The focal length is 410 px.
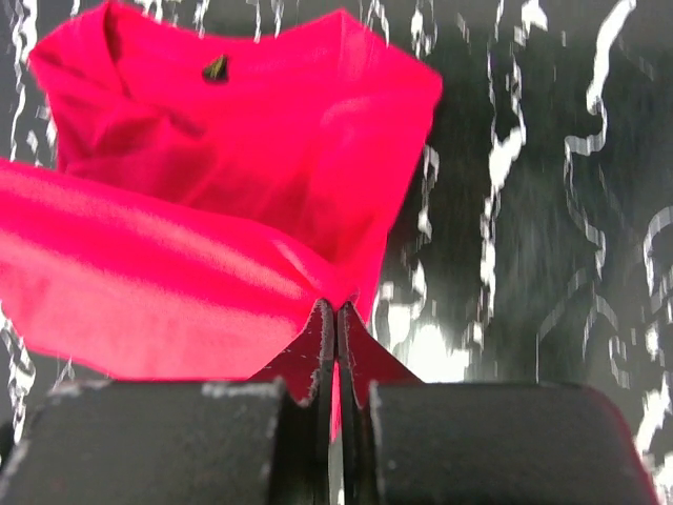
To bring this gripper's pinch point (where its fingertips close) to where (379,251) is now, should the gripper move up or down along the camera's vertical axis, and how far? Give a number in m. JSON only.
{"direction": "up", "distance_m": 0.022}

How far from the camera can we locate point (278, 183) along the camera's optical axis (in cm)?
23.1

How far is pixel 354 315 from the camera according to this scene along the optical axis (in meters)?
0.128

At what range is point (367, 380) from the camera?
8.0 cm

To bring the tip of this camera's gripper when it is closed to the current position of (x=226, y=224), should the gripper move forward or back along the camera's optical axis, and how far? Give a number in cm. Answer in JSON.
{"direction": "forward", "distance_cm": 3.5}

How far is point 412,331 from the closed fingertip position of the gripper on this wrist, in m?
0.110

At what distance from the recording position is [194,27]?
24.7 centimetres

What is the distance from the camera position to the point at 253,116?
0.236 meters

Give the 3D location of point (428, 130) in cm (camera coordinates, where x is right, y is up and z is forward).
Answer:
(4.7, 6.7, 21.9)

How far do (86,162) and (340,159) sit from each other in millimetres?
168

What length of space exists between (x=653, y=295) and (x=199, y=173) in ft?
0.844

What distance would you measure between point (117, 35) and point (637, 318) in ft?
1.111

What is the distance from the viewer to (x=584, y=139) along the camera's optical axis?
206mm

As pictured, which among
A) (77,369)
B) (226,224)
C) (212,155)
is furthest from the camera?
(77,369)

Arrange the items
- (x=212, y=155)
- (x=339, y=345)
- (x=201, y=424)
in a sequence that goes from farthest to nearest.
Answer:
(x=212, y=155)
(x=339, y=345)
(x=201, y=424)

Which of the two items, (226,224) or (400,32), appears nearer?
(226,224)

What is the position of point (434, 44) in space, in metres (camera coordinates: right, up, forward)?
(0.050, 0.112, 0.215)

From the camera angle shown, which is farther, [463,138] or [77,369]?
[77,369]

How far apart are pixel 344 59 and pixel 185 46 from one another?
0.100 meters

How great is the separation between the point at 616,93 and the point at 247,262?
19.4 cm

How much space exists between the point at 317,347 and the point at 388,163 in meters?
0.136

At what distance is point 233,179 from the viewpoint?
0.783 ft

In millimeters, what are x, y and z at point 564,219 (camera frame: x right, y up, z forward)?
(117, 20, 215)

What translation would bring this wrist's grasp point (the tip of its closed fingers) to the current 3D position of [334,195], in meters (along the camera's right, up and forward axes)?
(-0.001, 0.052, 0.069)

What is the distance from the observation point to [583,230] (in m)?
0.213

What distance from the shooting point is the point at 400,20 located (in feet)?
0.714

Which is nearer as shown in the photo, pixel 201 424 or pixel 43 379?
pixel 201 424
